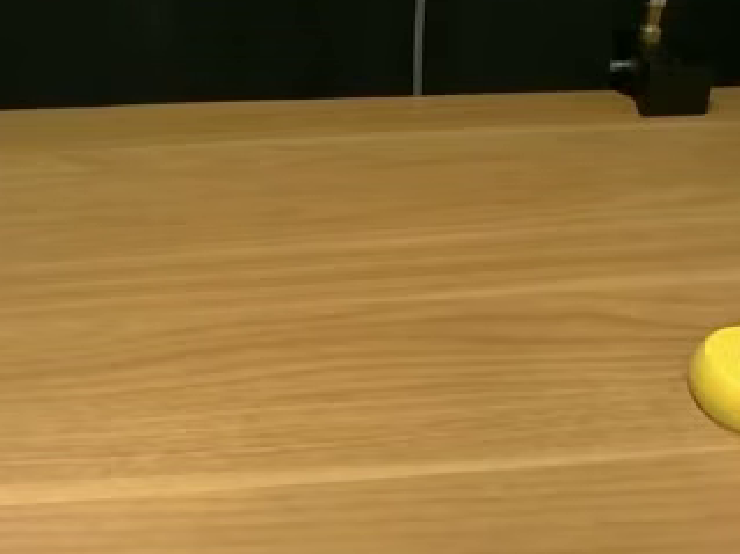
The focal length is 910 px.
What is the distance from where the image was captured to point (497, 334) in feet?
1.259

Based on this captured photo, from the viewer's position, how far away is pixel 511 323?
390mm

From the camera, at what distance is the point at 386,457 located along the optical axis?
0.320m

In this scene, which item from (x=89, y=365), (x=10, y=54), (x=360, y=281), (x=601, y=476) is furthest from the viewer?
(x=10, y=54)

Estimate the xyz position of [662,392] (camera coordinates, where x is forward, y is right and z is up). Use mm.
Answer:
(353, 112, -45)

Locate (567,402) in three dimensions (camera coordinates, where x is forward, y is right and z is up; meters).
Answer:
(0.348, 0.074, -0.047)

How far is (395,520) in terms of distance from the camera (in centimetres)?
29.6

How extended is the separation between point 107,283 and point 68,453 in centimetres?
11.1

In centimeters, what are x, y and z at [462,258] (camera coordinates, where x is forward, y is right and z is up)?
(43.5, 4.4, 0.9)

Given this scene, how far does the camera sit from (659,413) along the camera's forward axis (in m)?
0.342

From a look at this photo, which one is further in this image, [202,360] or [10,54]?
[10,54]

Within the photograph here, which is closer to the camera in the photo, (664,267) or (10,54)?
(664,267)

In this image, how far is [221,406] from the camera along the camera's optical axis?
341 millimetres

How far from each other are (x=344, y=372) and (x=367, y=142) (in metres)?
0.222

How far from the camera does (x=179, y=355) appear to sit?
0.367 metres

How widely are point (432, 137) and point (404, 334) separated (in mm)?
206

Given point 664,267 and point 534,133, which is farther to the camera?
point 534,133

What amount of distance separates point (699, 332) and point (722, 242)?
0.275ft

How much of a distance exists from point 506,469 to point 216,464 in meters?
0.100

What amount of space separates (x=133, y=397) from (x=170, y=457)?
0.039 meters

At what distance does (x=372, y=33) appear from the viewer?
0.688 meters

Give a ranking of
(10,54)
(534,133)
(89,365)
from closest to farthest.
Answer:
(89,365), (534,133), (10,54)

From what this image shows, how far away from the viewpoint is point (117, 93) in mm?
686
